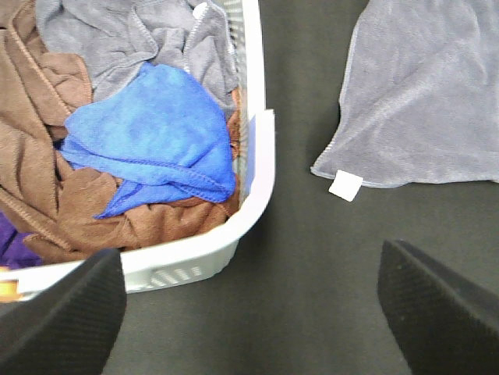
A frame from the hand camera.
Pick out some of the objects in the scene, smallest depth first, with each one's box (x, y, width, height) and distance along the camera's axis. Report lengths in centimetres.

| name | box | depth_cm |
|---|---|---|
| white plastic basket | [0, 0, 275, 298] | 17.7 |
| brown cloth | [0, 0, 239, 263] | 31.8 |
| blue cloth | [61, 62, 174, 156] | 34.1 |
| gray cloth | [36, 0, 202, 116] | 38.1 |
| gray cloth | [312, 0, 187, 188] | 44.3 |

